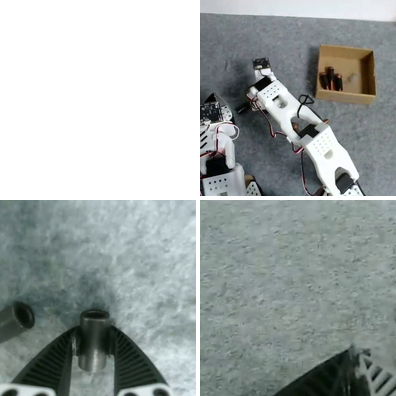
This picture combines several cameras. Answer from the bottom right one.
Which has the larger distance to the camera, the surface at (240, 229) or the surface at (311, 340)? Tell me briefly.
The farther one is the surface at (240, 229).
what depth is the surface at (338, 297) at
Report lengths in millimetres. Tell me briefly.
About 313 millimeters.
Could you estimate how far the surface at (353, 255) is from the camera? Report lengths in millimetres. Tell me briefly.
The depth is 352 millimeters.
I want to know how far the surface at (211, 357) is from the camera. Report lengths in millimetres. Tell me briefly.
The depth is 292 millimeters.
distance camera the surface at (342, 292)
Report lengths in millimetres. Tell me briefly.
About 316 millimeters.
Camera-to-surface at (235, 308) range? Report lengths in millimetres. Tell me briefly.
327 millimeters from the camera.
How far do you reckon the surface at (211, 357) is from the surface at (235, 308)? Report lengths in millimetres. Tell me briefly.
Approximately 48 millimeters.
